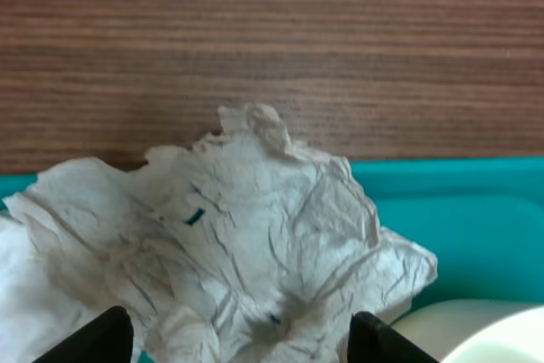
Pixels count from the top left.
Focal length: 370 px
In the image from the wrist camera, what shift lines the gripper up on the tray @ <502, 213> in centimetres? right by 10.7 centimeters / up by 0.1 centimeters
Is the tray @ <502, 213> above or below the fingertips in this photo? above
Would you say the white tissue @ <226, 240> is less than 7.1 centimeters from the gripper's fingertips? yes
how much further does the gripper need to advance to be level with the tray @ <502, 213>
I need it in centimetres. 6.0 centimeters
